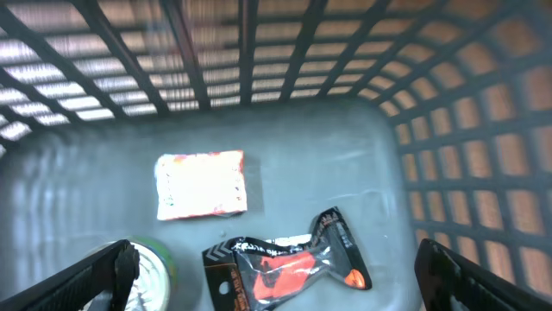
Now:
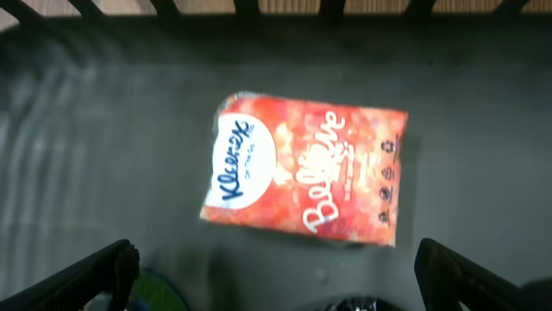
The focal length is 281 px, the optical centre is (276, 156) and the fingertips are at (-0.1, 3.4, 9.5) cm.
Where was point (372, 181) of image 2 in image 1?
[231, 185]
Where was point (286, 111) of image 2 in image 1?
[188, 161]
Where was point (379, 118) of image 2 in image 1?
[229, 157]
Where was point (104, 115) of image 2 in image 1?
[87, 172]
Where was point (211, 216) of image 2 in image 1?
[164, 217]
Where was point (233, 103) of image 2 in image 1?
[162, 162]
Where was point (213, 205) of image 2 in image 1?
[163, 212]
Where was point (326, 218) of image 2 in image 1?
[214, 205]
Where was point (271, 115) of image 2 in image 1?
[181, 164]
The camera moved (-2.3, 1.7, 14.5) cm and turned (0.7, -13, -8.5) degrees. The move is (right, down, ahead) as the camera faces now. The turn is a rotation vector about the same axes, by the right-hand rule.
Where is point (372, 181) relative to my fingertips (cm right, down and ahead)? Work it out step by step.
In image 1: (231, 185)
Lens distortion: small
With the camera's turn undone = (231, 185) rotated by (-0.7, 13, 8.5) degrees = (291, 186)
Disparity in x = 291 - 372 = -81 px
Pixels from centre = 291 - 276 = 15 px
Depth = (focal length × move right - pixels from centre × move ahead) / disparity = (281 × (-2.3) - 15 × 14.5) / (-81) = (-646.3 - 217.5) / (-81) = -863.8 / (-81) = 10.7 cm
Right of the camera = (x - centre x) × depth / focal length = (372 - 276) × 10.7 / 281 = 3.7 cm
Down from the camera = (y - centre y) × depth / focal length = (181 - 156) × 10.7 / 281 = 1.0 cm
From the fingertips = (right, down, depth) - fingertips = (3.7, 1.0, 10.7) - (-0.1, 3.4, 9.5) = (3.8, -2.4, 1.2) cm
Between the fingers? no
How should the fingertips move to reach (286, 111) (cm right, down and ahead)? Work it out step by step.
In image 1: (188, 161)
Lens distortion: small
With the camera's turn undone = (188, 161) rotated by (-0.7, 13, 8.5) degrees = (254, 156)
Disparity in y = 156 - 111 = 45 px
Pixels from centre = 156 - 156 = 0 px
Depth = (focal length × move down - pixels from centre × move ahead) / disparity = (281 × 1.7 - 0 × 14.5) / 45 = (477.7 - 0) / 45 = 477.7 / 45 = 10.6 cm
Right of the camera = (x - centre x) × depth / focal length = (286 - 276) × 10.6 / 281 = 0.4 cm
Down from the camera = (y - centre y) × depth / focal length = (111 - 156) × 10.6 / 281 = -1.7 cm
From the fingertips = (right, down, depth) - fingertips = (0.4, -1.7, 10.6) - (-0.1, 3.4, 9.5) = (0.5, -5.1, 1.1) cm
Between the fingers? no
